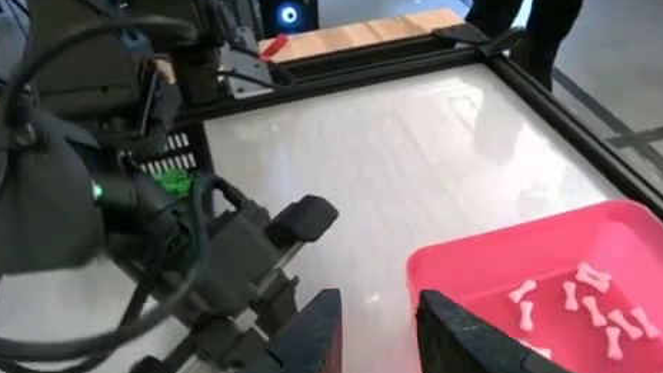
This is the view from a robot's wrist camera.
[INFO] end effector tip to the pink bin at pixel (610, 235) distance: 0.31 m.
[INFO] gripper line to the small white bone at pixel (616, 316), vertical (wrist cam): 0.12 m down.
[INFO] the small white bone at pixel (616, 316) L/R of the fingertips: Right.
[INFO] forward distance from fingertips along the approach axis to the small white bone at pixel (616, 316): 0.20 m.
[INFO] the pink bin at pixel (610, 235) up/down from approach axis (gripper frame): 0.07 m down.
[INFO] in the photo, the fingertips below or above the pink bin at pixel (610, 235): Below.
